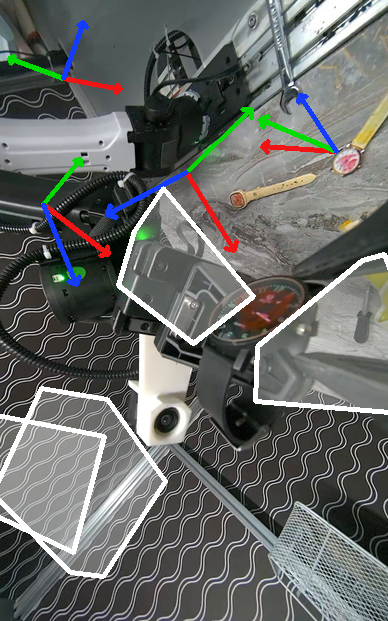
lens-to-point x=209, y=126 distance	0.371 meters
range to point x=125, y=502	0.718 meters
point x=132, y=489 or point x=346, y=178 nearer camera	Point x=346, y=178
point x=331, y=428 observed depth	0.623 meters
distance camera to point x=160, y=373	0.163 meters
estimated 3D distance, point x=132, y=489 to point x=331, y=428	0.623 meters
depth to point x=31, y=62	0.464 meters
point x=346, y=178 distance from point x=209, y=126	0.227 meters
